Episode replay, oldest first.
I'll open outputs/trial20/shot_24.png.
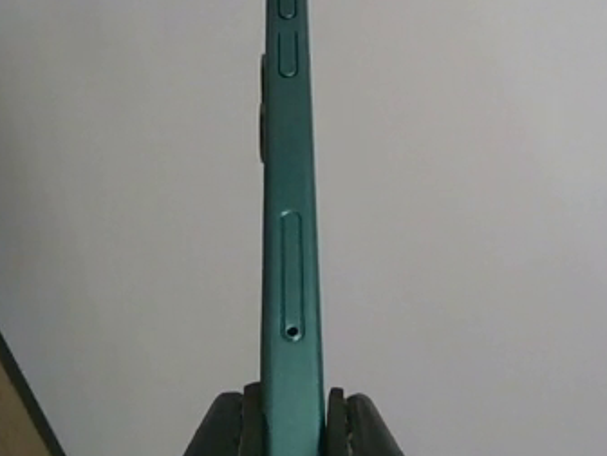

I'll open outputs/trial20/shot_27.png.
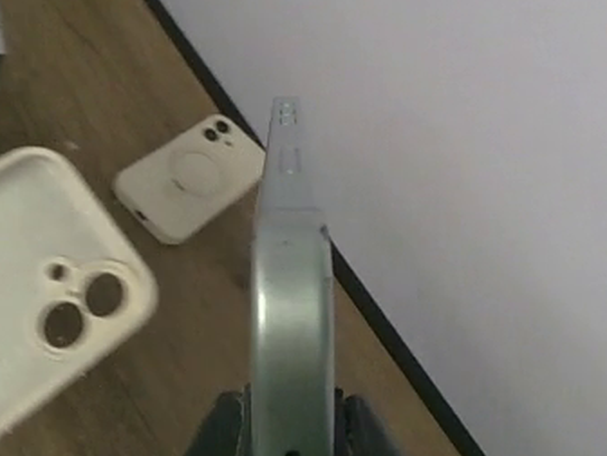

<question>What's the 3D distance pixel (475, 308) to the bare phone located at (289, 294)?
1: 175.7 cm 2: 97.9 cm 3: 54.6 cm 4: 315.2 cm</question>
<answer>3</answer>
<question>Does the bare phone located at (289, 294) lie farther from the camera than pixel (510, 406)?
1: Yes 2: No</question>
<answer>2</answer>
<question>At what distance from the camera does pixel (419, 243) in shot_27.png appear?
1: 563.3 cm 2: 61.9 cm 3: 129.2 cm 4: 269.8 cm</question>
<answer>2</answer>
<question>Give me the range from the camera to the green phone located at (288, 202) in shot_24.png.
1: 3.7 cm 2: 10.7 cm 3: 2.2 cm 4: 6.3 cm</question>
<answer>2</answer>
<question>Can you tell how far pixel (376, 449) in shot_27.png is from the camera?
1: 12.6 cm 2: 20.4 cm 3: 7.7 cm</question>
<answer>3</answer>
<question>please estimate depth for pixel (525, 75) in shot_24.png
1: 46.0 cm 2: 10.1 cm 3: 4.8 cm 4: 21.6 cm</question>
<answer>1</answer>
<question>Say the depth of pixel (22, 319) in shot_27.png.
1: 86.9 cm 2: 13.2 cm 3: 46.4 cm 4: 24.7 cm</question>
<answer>4</answer>
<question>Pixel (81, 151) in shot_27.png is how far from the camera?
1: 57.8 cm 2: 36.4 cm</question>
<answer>1</answer>
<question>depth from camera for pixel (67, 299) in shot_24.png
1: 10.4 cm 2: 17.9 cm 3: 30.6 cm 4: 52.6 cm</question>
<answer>4</answer>
